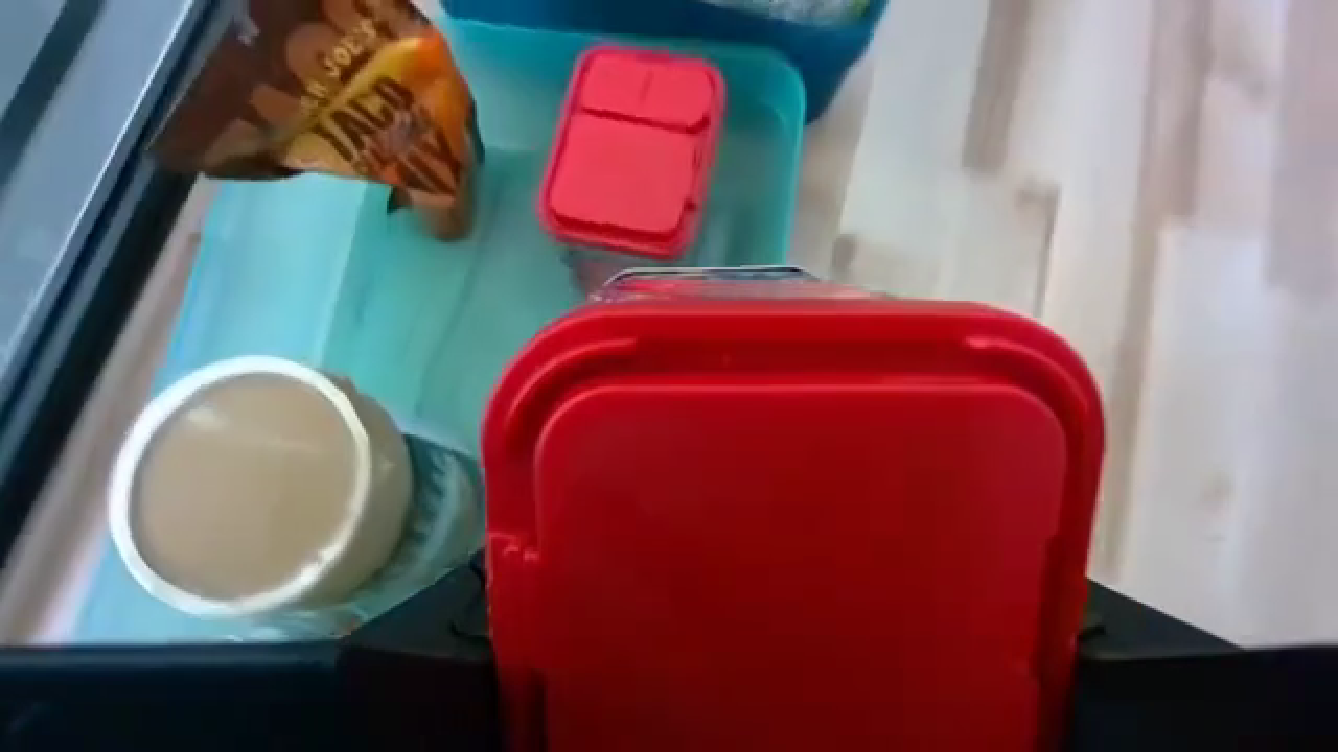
Question: The red box at pixel <642, 113>: how wide (centimeters)?
Answer: 4.8 cm

Question: Give an estimate of the distance between the red box at pixel <642, 113> and the brown taco seasoning bag at pixel <327, 92>. Use centimeters.
Answer: 10.6 cm

Question: the depth at the brown taco seasoning bag (centimeters)?
Answer: 22.0 cm

